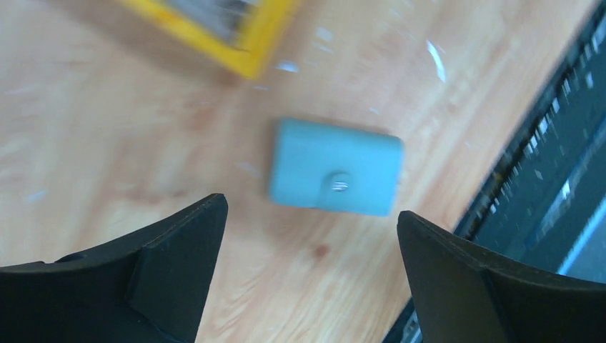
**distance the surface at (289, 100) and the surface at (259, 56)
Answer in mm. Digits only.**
52

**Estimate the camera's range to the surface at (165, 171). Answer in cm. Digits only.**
26.4

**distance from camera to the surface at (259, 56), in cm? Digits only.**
22.4

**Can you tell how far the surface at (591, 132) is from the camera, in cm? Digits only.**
31.8

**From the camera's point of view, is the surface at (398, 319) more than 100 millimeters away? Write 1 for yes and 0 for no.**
1

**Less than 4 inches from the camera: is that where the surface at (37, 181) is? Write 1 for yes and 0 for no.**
0

